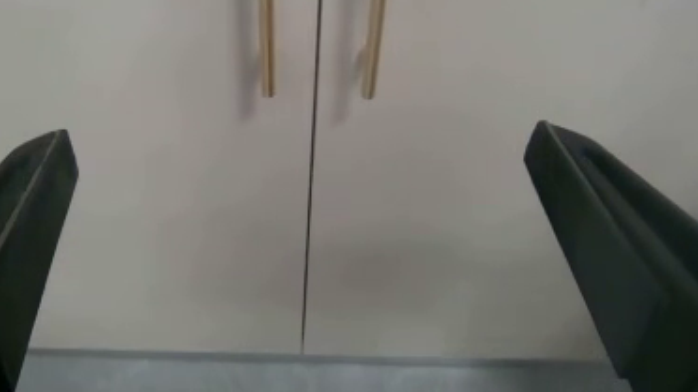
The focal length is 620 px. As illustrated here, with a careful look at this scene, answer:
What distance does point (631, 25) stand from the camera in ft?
1.617

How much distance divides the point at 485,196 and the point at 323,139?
17.4cm

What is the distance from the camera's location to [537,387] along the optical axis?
93.8 centimetres

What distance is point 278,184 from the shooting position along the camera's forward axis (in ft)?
1.899

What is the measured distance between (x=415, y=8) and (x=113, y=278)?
0.433m

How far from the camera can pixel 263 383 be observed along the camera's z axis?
2.915 feet

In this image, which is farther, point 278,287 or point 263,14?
point 278,287

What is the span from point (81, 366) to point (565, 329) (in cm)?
65.5

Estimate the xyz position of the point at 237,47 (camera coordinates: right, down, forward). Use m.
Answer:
(-0.087, -0.114, 0.466)

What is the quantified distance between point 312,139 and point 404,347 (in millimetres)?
376

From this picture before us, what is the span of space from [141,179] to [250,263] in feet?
0.533

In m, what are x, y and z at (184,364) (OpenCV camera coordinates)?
(-0.242, 0.246, 0.892)

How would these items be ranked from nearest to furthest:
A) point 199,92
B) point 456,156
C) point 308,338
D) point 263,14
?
point 263,14
point 199,92
point 456,156
point 308,338

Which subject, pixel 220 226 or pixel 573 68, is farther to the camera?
pixel 220 226

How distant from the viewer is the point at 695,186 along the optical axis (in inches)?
25.00

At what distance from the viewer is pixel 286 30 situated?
46.1 cm

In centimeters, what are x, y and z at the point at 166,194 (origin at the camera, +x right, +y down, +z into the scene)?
(-17.5, -0.2, 57.3)

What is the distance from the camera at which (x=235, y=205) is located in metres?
0.593

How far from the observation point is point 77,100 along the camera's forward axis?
1.592ft

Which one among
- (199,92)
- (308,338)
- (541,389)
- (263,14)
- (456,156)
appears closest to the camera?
(263,14)

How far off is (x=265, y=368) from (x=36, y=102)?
1.810 ft

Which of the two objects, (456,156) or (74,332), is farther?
(74,332)

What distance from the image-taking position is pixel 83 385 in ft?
2.777
